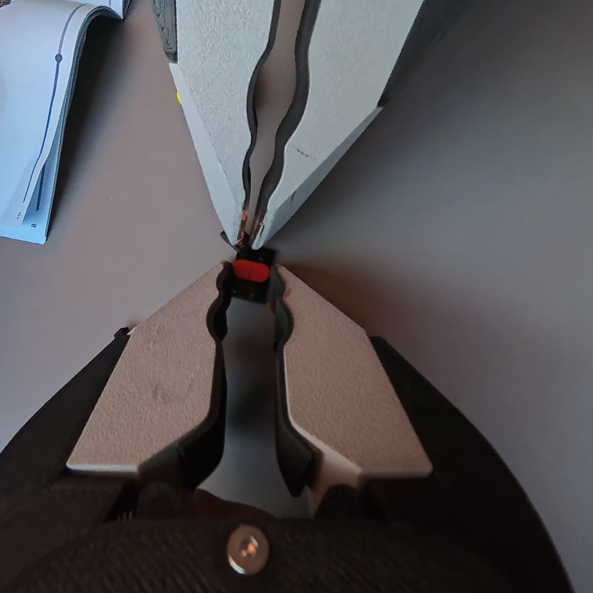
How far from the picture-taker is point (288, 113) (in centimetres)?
11.4

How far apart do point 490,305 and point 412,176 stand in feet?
0.22

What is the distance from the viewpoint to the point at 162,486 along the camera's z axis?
0.06 m

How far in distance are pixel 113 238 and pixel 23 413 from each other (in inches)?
3.18

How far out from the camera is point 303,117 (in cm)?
10.4

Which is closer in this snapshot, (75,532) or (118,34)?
(75,532)

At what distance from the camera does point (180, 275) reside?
15.0cm

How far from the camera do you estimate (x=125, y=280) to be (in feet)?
0.48

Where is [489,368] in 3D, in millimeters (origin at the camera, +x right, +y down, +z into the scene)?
(78, 30, 159)

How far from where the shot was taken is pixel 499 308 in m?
0.17

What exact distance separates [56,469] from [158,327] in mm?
42

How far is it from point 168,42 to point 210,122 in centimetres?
2.1

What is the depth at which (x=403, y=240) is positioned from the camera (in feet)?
0.55

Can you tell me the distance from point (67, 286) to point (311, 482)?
0.13 m

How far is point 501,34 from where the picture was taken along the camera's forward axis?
0.20 m

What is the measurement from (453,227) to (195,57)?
12.9 cm

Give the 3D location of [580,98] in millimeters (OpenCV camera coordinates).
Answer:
(137, -97, 196)

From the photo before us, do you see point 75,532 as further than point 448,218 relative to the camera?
No

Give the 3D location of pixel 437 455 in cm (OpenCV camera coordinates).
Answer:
(2.6, 3.0, 7.0)

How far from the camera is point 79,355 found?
0.449ft
